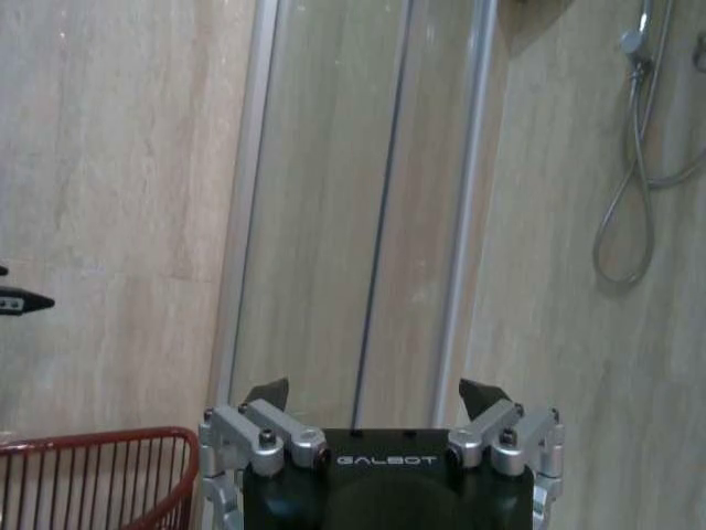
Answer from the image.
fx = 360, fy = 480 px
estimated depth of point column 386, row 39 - 17.1 in
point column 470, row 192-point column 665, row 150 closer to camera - point column 470, row 192
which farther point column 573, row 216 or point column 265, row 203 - point column 573, row 216
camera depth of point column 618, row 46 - 38.9 in
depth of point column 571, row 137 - 41.8 in
